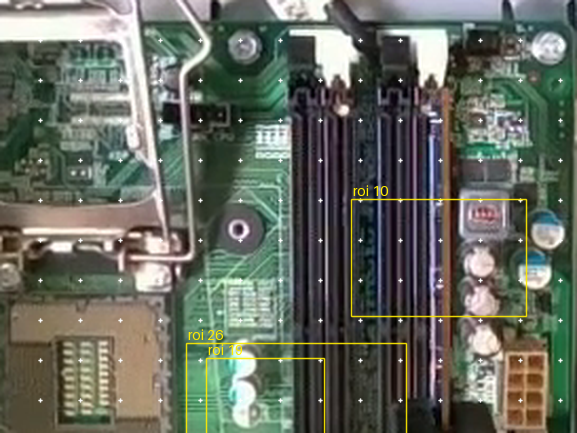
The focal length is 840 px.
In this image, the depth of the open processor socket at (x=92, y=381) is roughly 21.1 cm.
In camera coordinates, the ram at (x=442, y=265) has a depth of 18.8 cm.
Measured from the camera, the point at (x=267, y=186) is 20.2 cm away.
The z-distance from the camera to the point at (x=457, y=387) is 19.4 cm.
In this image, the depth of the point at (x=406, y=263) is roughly 19.4 cm.
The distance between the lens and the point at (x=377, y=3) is 20.4 cm.
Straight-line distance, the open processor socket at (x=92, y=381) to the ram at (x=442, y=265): 9.0 cm.
